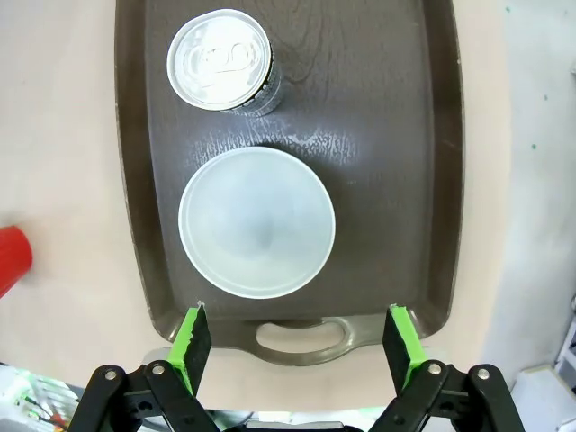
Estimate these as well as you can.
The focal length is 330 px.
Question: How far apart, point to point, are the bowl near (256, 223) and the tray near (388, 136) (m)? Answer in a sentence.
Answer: Between the bowl near (256, 223) and the tray near (388, 136), the distance is 0.136 metres.

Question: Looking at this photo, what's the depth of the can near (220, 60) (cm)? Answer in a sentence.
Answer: The can near (220, 60) has a depth from the camera of 14.0 centimetres.

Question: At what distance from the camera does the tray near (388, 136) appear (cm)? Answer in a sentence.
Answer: The z-distance from the camera to the tray near (388, 136) is 26.1 centimetres.

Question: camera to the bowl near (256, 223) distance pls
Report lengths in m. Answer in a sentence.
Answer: The z-distance from the camera to the bowl near (256, 223) is 0.281 metres.

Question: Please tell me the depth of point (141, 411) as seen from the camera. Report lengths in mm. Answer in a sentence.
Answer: Measured from the camera, point (141, 411) is 94 millimetres away.

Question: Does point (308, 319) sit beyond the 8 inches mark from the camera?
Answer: yes

